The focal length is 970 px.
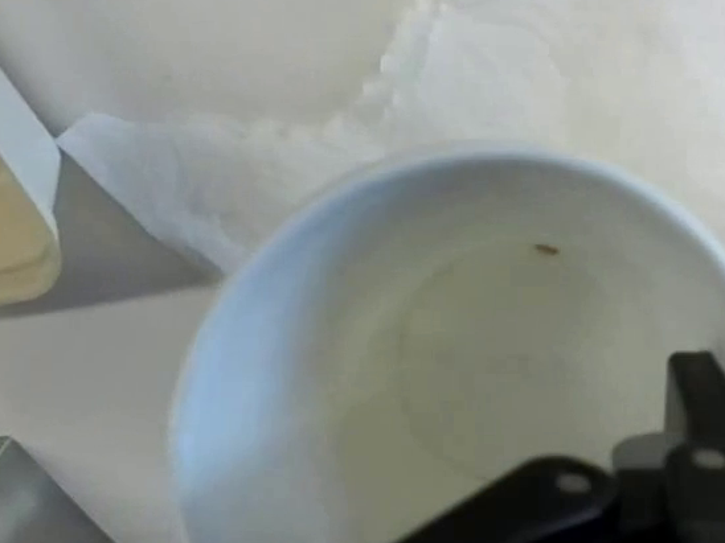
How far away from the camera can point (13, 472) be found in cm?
48.2

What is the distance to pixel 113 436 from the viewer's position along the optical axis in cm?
47.5

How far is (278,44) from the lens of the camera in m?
0.322

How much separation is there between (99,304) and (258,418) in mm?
257

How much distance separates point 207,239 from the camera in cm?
38.1

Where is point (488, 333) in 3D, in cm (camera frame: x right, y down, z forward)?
(2.7, 1.3, 20.7)

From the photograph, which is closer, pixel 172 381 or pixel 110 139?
pixel 110 139

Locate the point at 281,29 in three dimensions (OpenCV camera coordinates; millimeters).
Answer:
(-24, -76, 320)

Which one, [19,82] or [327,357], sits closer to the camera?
[327,357]

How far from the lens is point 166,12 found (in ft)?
1.075

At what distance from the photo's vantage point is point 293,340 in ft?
0.599

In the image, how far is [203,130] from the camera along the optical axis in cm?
35.2

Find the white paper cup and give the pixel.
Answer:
(486, 358)

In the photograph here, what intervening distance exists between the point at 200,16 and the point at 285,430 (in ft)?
0.592

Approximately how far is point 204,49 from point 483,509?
24.9 centimetres

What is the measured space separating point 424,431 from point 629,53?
0.143 m

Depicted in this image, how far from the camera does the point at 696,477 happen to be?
11.6 cm
